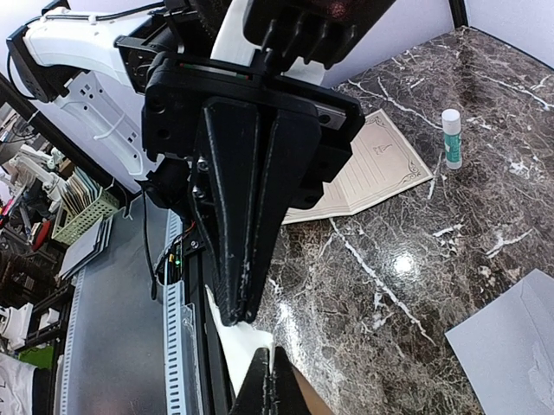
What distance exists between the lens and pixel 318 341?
320mm

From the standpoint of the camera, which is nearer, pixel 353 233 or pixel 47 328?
pixel 353 233

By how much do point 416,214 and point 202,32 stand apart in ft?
1.05

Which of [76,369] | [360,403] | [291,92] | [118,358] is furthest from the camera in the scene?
[76,369]

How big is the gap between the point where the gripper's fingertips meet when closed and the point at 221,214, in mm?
53

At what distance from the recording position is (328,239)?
0.40m

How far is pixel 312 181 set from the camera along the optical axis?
16.1 cm

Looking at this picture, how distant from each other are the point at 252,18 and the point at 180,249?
504 millimetres

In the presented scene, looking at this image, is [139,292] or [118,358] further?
[139,292]

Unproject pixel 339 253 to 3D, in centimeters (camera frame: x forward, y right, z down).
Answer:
(37.6, 9.2, 5.9)

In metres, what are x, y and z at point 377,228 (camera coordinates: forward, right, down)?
(0.368, 0.141, 0.027)

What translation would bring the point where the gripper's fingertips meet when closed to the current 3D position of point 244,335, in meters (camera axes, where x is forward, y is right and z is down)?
(0.007, -0.009, -0.006)

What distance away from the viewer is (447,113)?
300mm

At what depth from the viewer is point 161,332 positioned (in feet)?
1.45

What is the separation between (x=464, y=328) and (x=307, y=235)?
0.801 feet

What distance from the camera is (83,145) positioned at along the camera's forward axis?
0.63m

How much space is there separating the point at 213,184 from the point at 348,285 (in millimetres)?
286

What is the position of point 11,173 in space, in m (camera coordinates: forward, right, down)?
(2.324, -2.743, -0.372)

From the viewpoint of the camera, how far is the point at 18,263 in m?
2.01

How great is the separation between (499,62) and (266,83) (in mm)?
573

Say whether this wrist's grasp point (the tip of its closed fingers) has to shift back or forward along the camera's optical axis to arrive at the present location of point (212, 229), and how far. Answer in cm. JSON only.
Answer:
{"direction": "forward", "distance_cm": 3.4}

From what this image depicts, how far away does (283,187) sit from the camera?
104 millimetres

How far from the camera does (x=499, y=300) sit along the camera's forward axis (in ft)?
0.77

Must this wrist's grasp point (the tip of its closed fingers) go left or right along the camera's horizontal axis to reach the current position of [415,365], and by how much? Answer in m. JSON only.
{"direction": "right", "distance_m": 0.151}

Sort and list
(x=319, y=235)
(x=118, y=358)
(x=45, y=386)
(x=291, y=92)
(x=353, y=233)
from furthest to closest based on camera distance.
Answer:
(x=45, y=386)
(x=118, y=358)
(x=319, y=235)
(x=353, y=233)
(x=291, y=92)

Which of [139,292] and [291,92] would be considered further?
[139,292]

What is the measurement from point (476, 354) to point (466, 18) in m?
0.75
